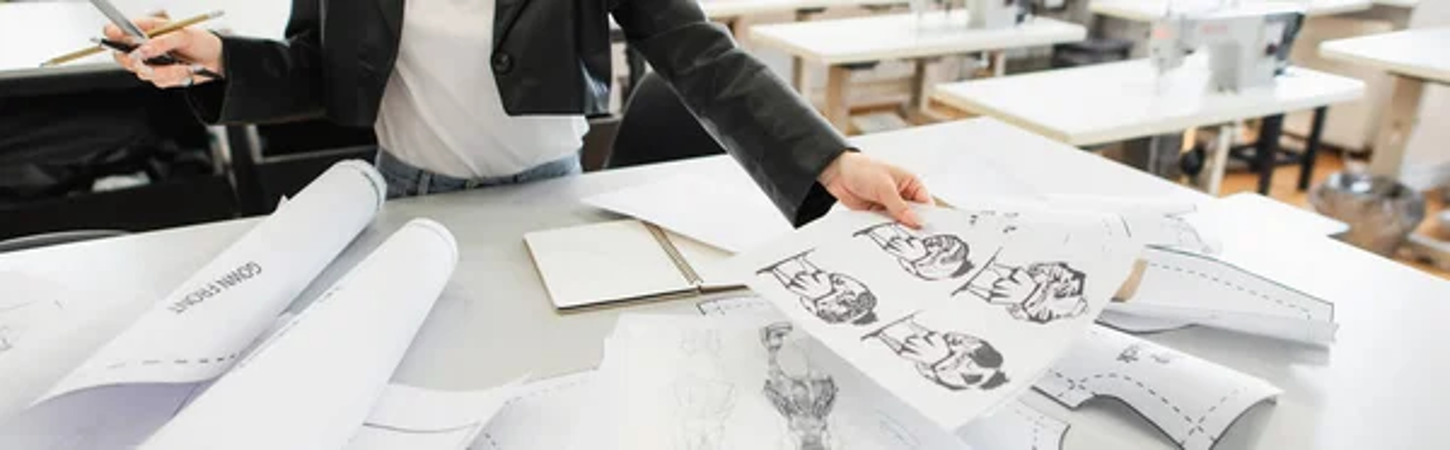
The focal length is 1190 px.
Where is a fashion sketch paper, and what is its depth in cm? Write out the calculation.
Pixel: (946, 298)
Opposite edges: (752, 289), (1124, 279)
Size in the image = sqrt((1124 - 752)**2 + (289 - 279)**2) = 372 px
Physical size ~ 27.2 cm
Distance = focal length * physical size / size in the image = 1190 * 27.2 / 372 = 87.0 cm
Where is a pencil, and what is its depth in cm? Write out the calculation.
Pixel: (146, 35)
Opposite edges: (42, 66), (223, 13)
Size in the image = sqrt((223 - 42)**2 + (66 - 13)**2) = 189 px
Physical size ~ 16.0 cm
Distance = focal length * physical size / size in the image = 1190 * 16.0 / 189 = 100.7 cm
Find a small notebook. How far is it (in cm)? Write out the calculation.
Pixel: (622, 264)
Opposite edges: (535, 260), (743, 284)
Size in the image = sqrt((743 - 535)**2 + (284 - 260)**2) = 209 px
Physical size ~ 19.3 cm
Distance = focal length * physical size / size in the image = 1190 * 19.3 / 209 = 109.9 cm
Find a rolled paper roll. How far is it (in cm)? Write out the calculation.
Pixel: (238, 289)
Opposite edges: (35, 402), (380, 180)
Size in the image = sqrt((380 - 35)**2 + (402 - 180)**2) = 410 px
Physical size ~ 32.0 cm
Distance = focal length * physical size / size in the image = 1190 * 32.0 / 410 = 92.9 cm
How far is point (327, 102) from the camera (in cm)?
124.7
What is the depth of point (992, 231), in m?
0.932
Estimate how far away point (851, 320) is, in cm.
85.6
